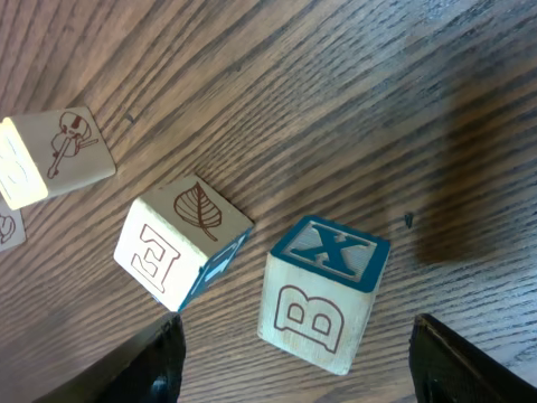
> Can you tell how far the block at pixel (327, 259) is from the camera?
about 10.0 centimetres
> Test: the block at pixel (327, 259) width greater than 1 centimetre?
yes
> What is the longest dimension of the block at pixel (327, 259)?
about 4.1 centimetres
